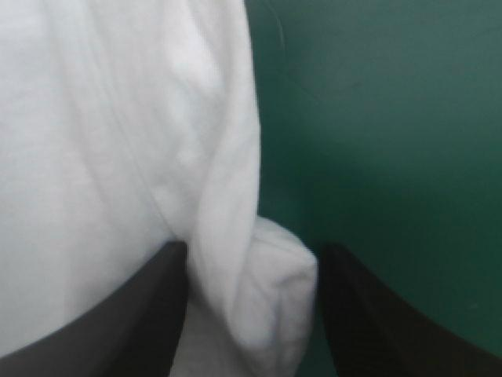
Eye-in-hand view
> Camera frame question: should the TCP go up or down to point at the white cloth at column 129, row 126?
Up
> Which way should the end effector shift to line up with the white cloth at column 129, row 126, left or right?
Left
> The white cloth at column 129, row 126 — depth?
11.0 centimetres
